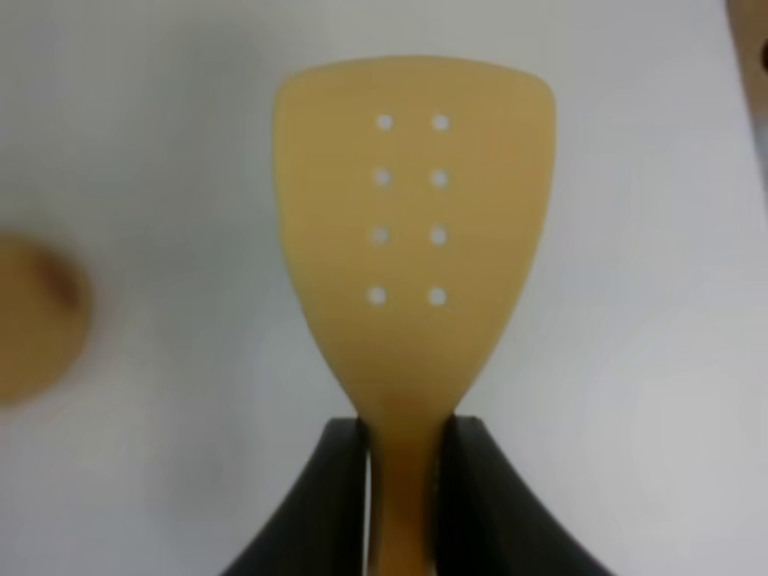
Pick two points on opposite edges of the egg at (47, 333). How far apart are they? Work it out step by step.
Physical size ≈ 5.1 cm
Edges: (47, 245), (47, 389)
Apparent size = 389 - 245 = 144 px
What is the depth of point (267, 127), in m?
0.254
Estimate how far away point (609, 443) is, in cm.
26.6
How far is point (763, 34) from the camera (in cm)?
25.1
